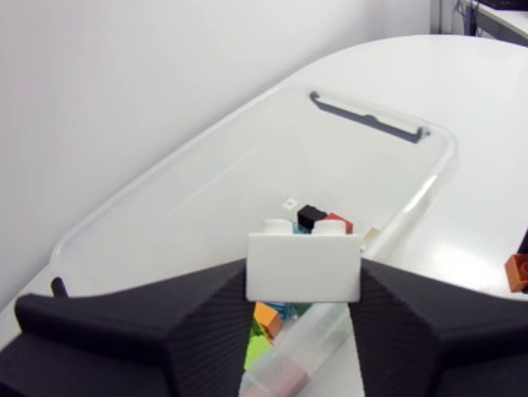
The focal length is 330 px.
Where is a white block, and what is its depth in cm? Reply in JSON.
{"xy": [304, 265], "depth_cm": 9.4}
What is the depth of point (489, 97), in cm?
56.9
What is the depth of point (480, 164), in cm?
44.0
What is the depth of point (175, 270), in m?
0.29
